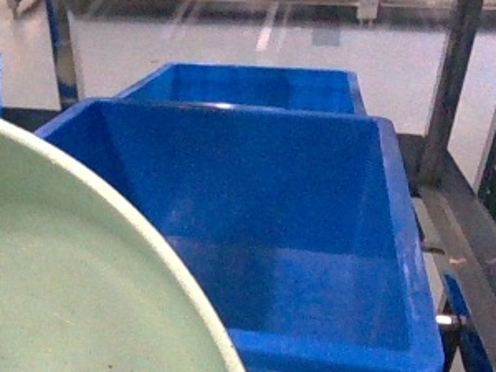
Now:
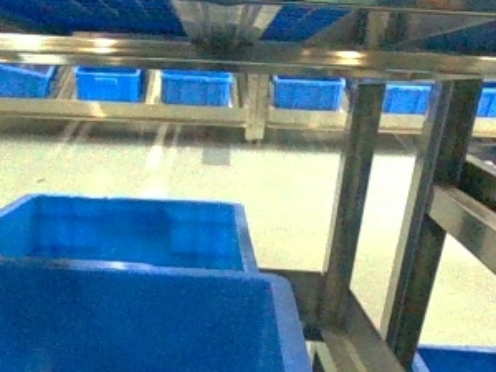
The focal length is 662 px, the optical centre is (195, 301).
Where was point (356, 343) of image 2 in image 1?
[448, 195]
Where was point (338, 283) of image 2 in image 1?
[437, 144]
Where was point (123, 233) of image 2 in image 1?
[248, 98]
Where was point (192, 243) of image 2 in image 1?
[308, 108]
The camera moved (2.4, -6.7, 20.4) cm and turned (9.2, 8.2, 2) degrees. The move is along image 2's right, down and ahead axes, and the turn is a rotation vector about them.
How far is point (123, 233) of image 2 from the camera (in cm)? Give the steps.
Match in image 1: (248, 98)
Lens distortion: small
With the camera's turn undone = (248, 98) rotated by (-9.2, -8.2, -2) degrees = (148, 210)
Parallax in x = 148 - 123 = 25 px
Pixels from centre = 148 - 195 = -47 px
Depth = (focal length · move right - pixels from centre · move ahead) / parallax = (662 · 2.4 - (-47) · 20.4) / 25 = (1588.8 - (-958.8)) / 25 = 2547.6 / 25 = 101.9 cm
